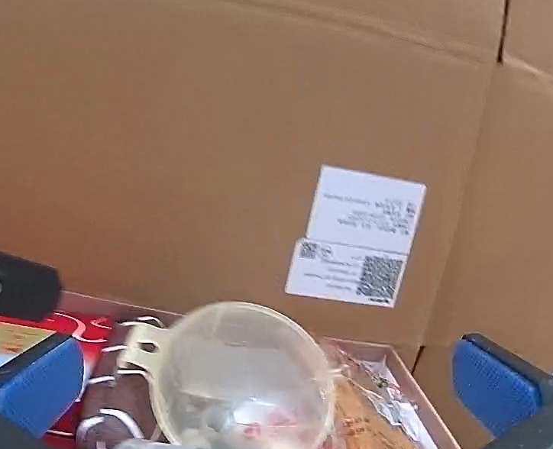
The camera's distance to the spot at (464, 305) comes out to 41.4 cm.
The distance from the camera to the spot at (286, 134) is 36.1 cm.
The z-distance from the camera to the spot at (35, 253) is 36.2 cm.
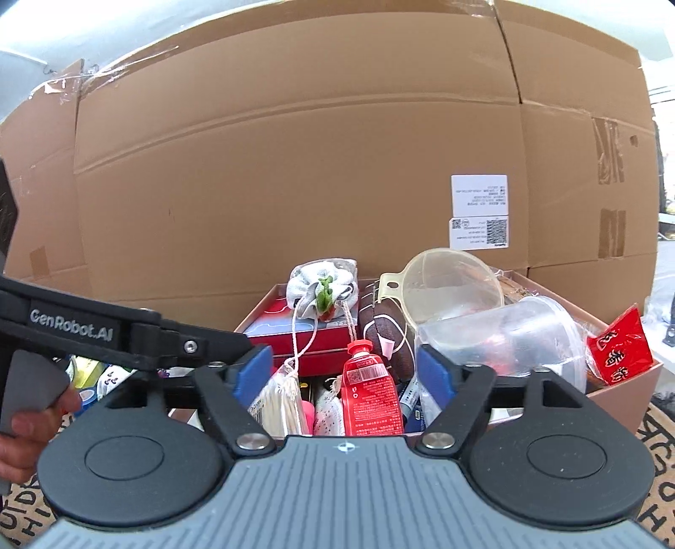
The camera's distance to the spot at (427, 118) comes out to 32.6 cm.
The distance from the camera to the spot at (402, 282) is 25.2 cm.
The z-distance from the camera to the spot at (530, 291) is 30.9 cm.
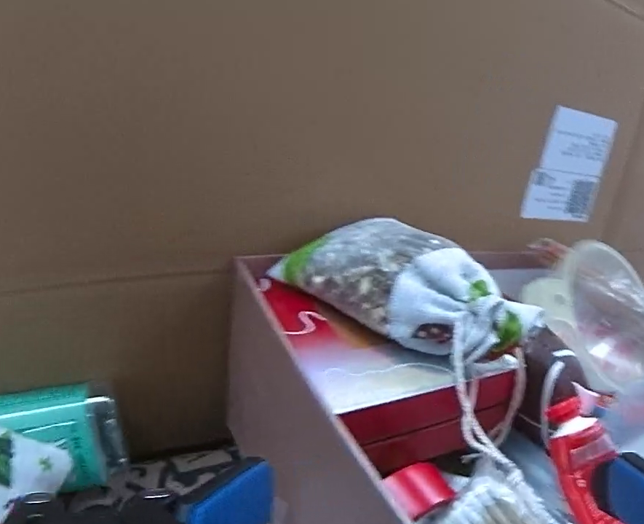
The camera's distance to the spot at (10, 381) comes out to 28.6 cm.
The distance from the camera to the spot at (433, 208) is 35.9 cm.
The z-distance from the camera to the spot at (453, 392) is 22.5 cm.
